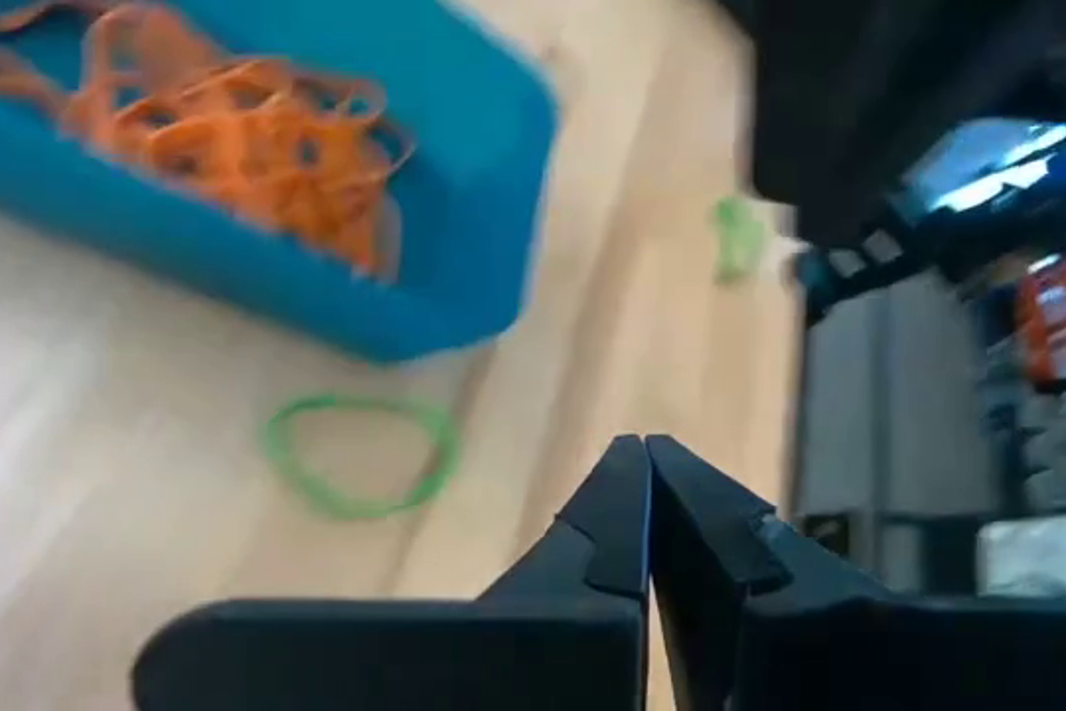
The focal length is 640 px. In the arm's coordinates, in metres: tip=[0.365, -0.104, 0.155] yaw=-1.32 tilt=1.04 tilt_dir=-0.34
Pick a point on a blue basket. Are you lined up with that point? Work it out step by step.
Blue basket: pixel (468, 99)
Going straight down, the gripper lands at: (294, 568)
Gap right in the image ≈ 0.017 m
Gap up in the image ≈ 0.189 m
Image right, in the arm's axes = (cos(yaw), sin(yaw)) = (cos(-1.32), sin(-1.32)) = (0.248, -0.969)
Image up, in the arm's axes = (-sin(yaw), cos(yaw)) = (0.969, 0.248)
Move = gap right * image right + gap up * image up = 0.017 * (0.248, -0.969) + 0.189 * (0.969, 0.248) = (0.187, 0.030) m
New position = tip + move = (0.365, -0.104) + (0.187, 0.030) = (0.552, -0.074) m
Length of the move = sqrt(0.187^2 + 0.030^2) = 0.189 m
Lined up (within 0.02 m)? 0.189 >= 0.02, so no
